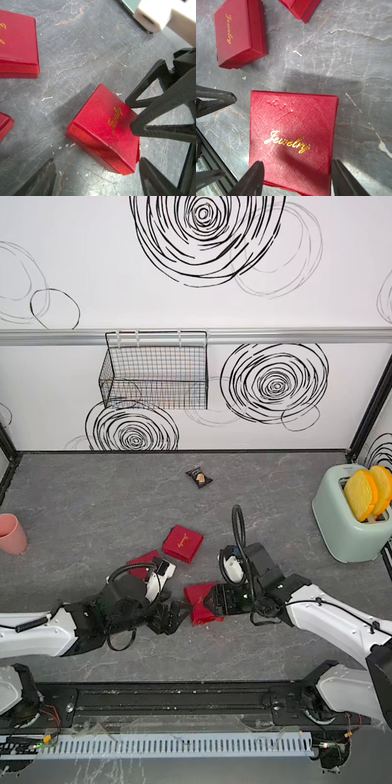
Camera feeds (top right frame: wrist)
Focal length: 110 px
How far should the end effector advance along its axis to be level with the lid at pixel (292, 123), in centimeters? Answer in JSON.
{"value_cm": 1.9}
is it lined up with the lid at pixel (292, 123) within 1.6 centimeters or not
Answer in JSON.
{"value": false}
